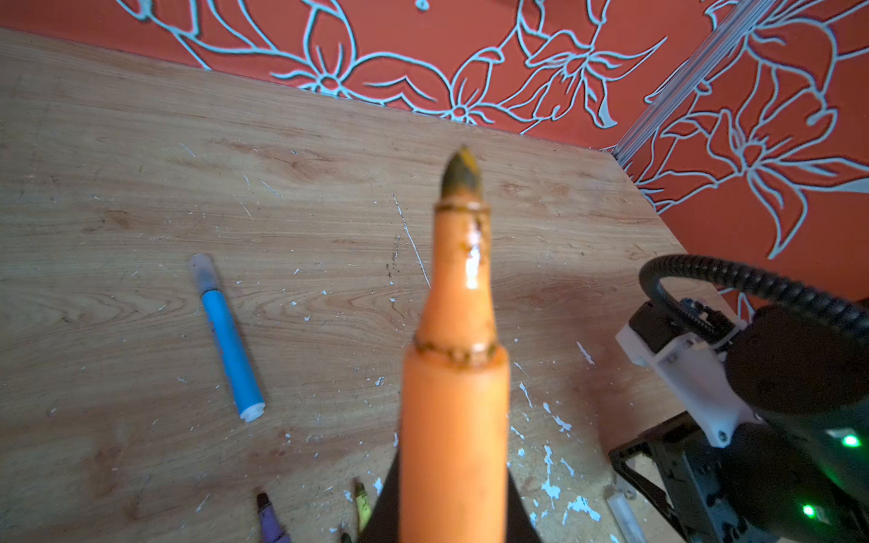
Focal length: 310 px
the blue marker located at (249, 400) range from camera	209 millimetres
